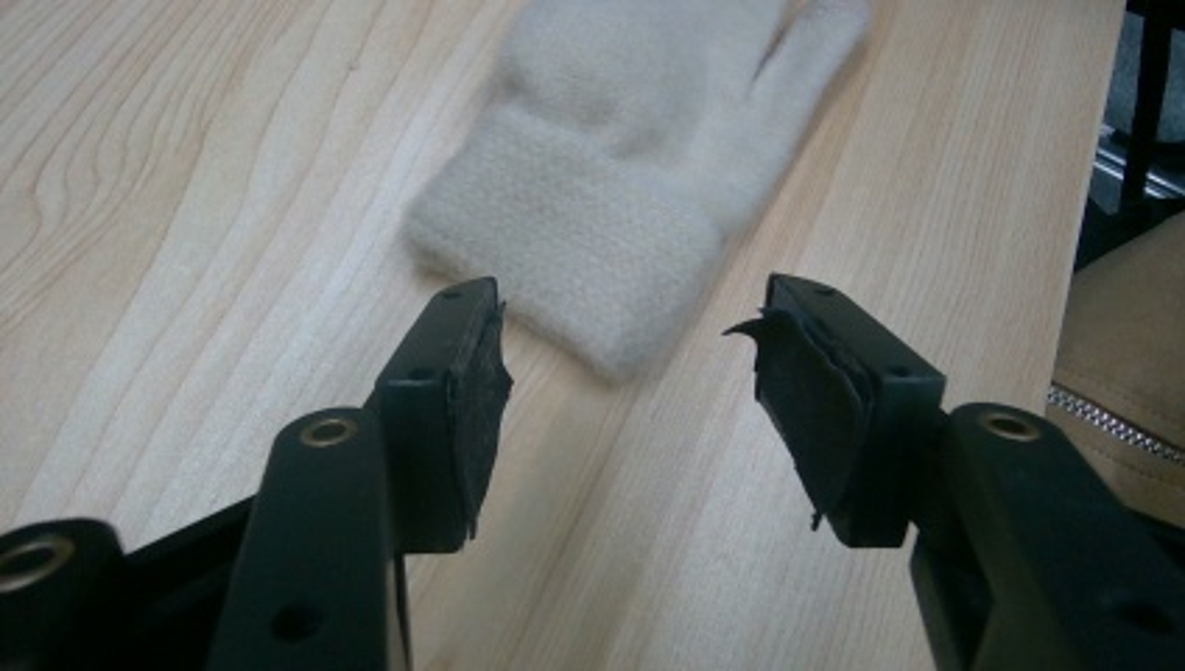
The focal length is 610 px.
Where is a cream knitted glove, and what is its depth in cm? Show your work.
Pixel: (619, 163)
Endpoints: (503, 56), (765, 206)
Size in pixels = sqrt((765 - 503)^2 + (206 - 56)^2) = 302 px
Actual size: about 8.8 cm
Depth = focal length * actual size / size in pixels = 610 * 8.8 / 302 = 17.8 cm
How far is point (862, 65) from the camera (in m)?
0.21
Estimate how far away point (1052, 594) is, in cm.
4.9
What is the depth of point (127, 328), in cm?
15.6
